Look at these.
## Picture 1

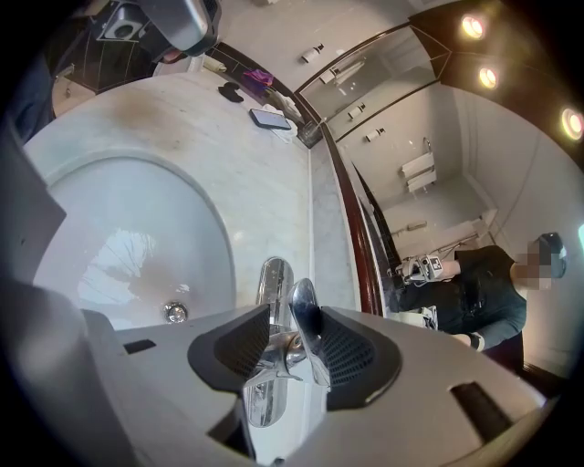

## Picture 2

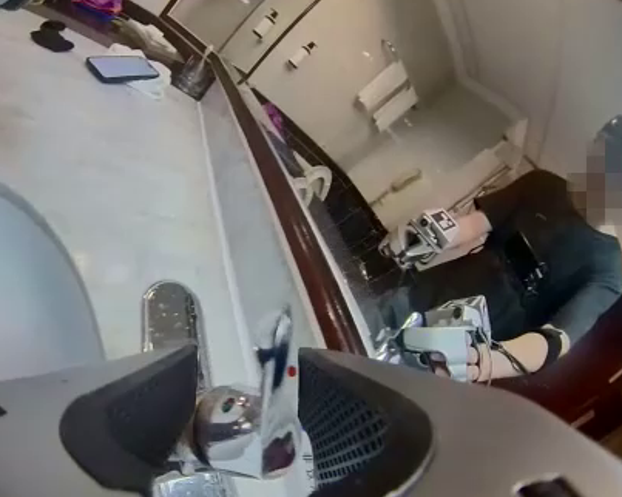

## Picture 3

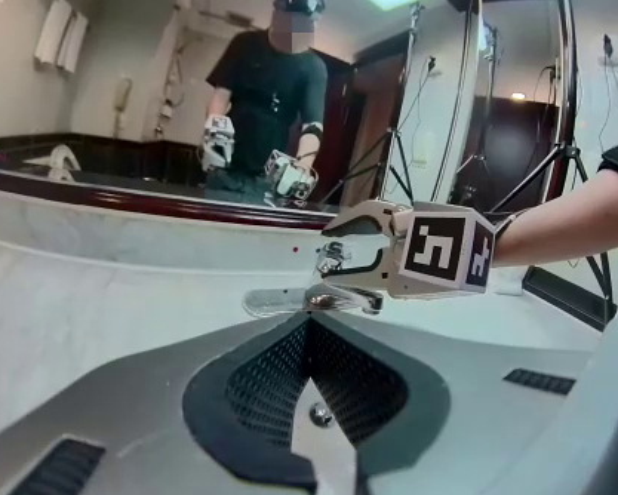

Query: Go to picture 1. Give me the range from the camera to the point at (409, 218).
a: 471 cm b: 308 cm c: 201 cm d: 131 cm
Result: d
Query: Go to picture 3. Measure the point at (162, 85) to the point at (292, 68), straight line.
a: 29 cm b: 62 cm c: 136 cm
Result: c
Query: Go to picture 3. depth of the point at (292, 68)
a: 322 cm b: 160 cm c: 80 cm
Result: c
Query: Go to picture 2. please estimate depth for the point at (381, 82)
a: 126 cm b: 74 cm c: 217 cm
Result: a
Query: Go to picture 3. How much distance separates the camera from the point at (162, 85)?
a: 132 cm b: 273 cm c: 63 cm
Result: a
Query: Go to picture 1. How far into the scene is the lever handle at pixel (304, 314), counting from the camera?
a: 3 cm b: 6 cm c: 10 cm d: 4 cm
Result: c
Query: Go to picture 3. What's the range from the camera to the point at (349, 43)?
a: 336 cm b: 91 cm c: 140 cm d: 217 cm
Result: c
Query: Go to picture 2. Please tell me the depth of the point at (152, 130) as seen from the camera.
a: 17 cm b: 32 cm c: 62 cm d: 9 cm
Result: b
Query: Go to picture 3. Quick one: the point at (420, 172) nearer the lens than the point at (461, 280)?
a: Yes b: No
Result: b
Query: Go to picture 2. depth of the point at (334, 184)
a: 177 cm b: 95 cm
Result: a
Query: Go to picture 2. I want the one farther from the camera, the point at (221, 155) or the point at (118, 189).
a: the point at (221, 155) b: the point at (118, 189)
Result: a
